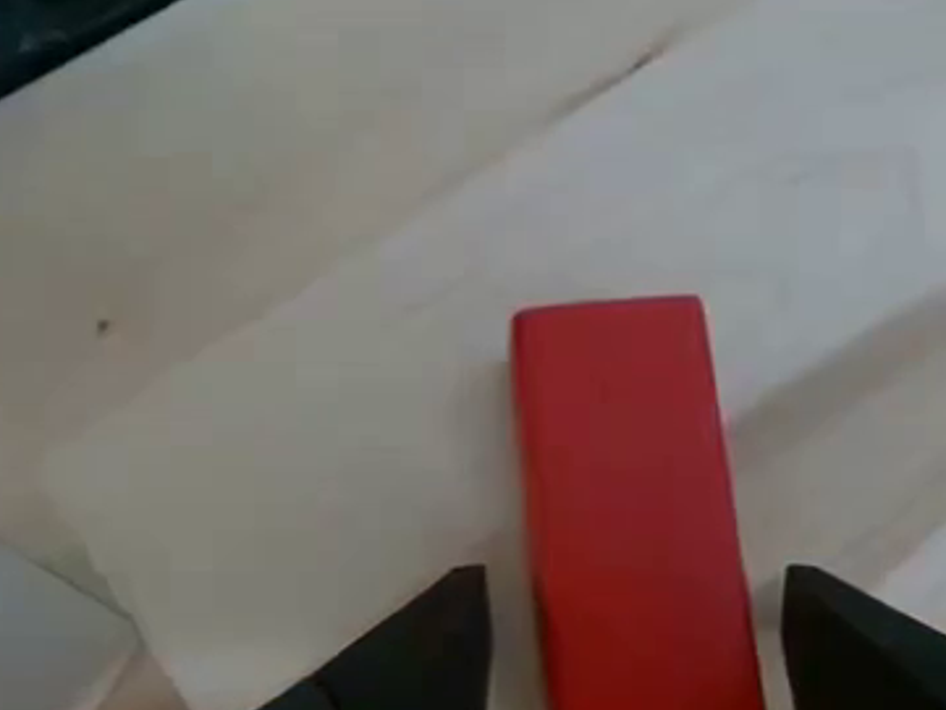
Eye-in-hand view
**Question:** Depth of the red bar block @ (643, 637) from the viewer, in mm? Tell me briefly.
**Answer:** Maybe 95 mm.

